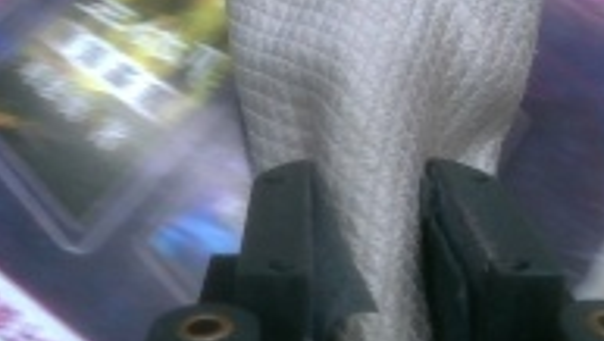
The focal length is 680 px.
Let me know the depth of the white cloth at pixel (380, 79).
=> I'd say 8.8 cm.
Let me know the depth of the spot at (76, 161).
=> I'd say 12.3 cm.
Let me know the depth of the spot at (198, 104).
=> I'd say 13.0 cm.
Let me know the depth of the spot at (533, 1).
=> I'd say 10.3 cm.
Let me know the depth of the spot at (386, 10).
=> I'd say 9.2 cm.
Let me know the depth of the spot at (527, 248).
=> I'd say 7.1 cm.
